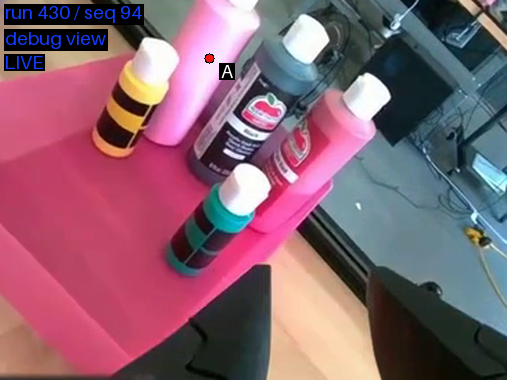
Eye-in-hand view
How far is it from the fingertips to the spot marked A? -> Approx. 10.8 inches
